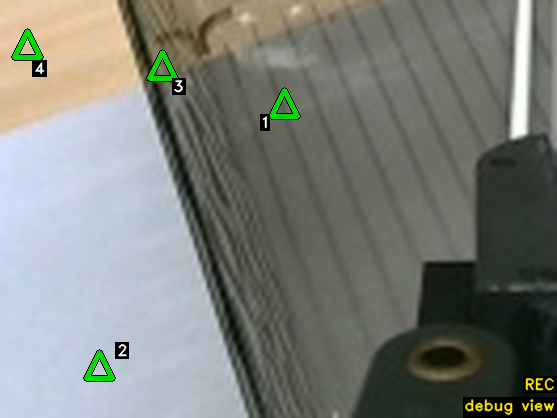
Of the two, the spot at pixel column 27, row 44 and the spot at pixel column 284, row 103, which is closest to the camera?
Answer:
The spot at pixel column 284, row 103
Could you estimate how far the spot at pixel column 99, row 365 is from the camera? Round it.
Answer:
27 centimetres
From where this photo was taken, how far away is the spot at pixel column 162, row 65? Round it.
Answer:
23 centimetres
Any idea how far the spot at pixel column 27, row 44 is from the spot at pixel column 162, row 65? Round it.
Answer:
14 centimetres
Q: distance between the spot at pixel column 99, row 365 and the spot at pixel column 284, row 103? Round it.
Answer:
9 centimetres
